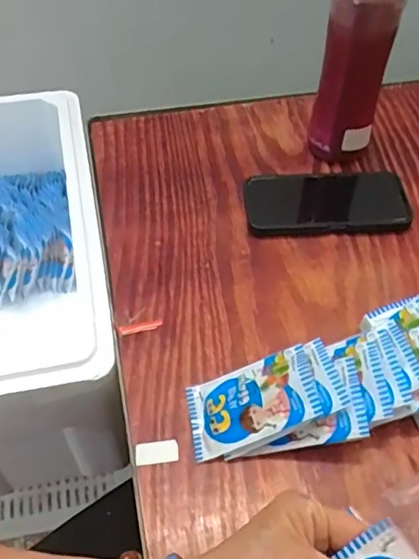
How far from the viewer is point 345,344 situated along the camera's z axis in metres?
0.46

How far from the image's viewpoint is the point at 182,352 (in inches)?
19.67

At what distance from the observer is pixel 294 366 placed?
0.44 metres

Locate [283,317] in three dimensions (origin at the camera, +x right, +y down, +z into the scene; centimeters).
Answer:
(6.7, 3.5, 51.8)

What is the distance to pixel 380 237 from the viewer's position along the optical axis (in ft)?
1.90

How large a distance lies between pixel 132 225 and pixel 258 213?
14.5 centimetres

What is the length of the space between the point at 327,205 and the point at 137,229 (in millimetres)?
225

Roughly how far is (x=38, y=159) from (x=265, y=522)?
2.055 feet

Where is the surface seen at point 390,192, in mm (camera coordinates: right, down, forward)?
(190, -92, 602)

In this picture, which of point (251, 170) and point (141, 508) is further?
point (251, 170)

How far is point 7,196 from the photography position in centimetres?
76.5

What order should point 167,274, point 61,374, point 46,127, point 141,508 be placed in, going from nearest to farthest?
point 141,508, point 61,374, point 167,274, point 46,127

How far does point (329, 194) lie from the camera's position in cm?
65.7

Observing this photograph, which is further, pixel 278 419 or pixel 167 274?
pixel 167 274

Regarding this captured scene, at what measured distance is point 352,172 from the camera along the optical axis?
0.65 meters

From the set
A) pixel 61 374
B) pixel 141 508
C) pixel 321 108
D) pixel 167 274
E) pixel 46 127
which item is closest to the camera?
pixel 141 508

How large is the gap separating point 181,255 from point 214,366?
13.3 centimetres

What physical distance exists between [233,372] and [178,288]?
0.380ft

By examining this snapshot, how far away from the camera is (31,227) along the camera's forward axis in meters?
0.73

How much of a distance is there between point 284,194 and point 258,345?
0.715ft

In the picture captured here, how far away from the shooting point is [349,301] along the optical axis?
533mm

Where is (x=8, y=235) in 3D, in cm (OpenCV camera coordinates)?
(-25.7, -5.6, 73.4)

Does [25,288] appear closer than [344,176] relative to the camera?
No
